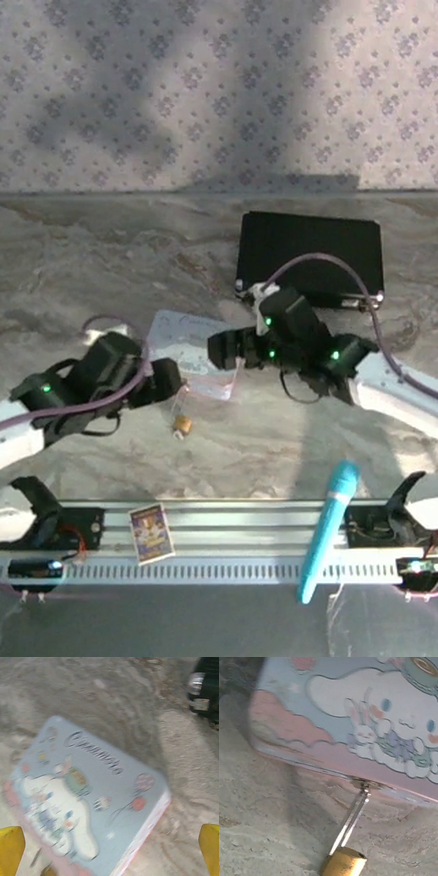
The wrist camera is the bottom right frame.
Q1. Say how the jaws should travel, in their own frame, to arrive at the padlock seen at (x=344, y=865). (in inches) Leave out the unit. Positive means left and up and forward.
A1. [0.1, -3.3, 3.1]

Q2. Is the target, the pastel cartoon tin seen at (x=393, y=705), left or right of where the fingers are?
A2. right

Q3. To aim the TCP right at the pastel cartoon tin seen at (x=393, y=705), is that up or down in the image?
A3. up

